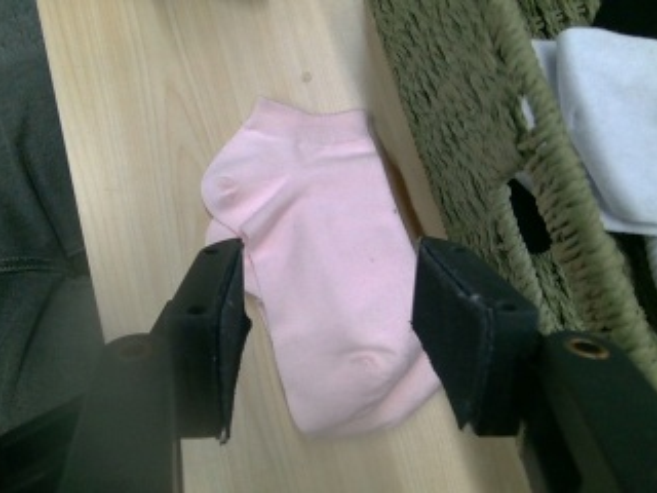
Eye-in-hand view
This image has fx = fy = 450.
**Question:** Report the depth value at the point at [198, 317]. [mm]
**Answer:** 70

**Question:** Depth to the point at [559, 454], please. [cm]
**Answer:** 6.3

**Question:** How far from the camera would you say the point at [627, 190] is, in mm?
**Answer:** 198

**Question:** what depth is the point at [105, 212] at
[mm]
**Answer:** 245

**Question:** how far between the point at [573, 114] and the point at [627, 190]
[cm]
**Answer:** 3.9

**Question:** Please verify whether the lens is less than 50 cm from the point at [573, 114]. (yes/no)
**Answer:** Yes

